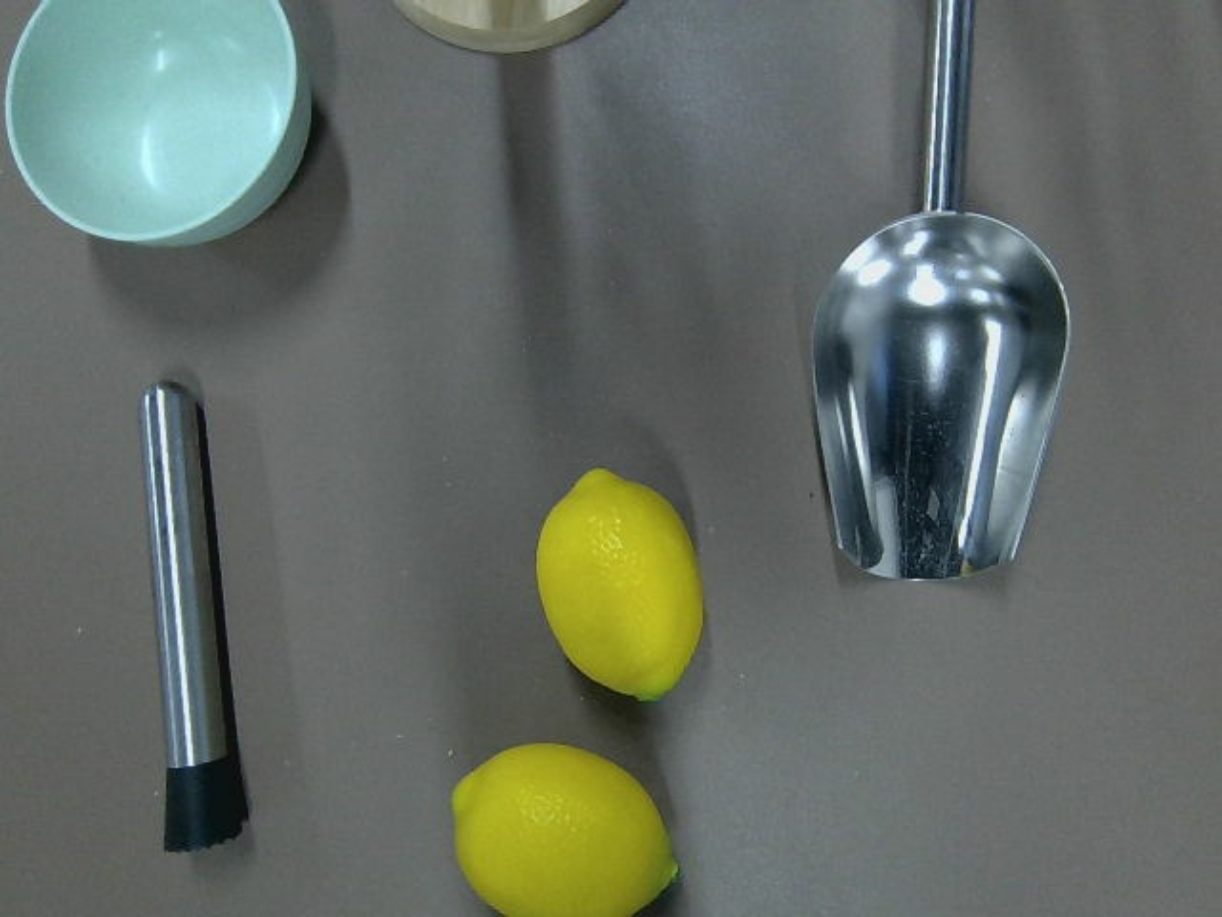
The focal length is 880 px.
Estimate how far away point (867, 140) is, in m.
0.39
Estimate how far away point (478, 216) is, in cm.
41.1
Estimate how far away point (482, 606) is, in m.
0.40
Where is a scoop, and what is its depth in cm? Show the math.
Position in the image: (944, 314)
Edge pixels: (825, 289), (1062, 289)
Apparent size = 1062 - 825 = 237 px
Physical size ≈ 8.8 cm
Distance = focal length · physical size / apparent size = 880 · 8.8 / 237 = 32.7 cm
